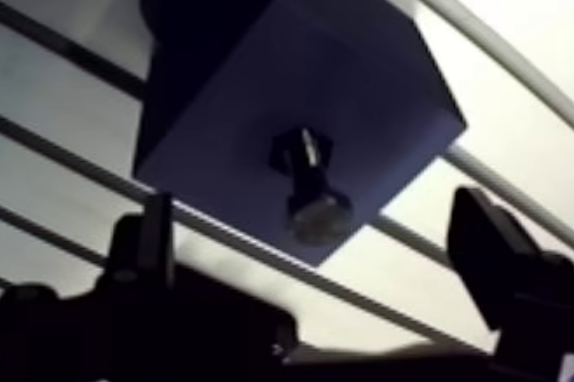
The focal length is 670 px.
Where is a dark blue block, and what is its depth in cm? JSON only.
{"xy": [288, 53], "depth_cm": 17.9}
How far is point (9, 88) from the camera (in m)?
0.27
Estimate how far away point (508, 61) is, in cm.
26.3
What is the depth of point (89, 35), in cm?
25.6
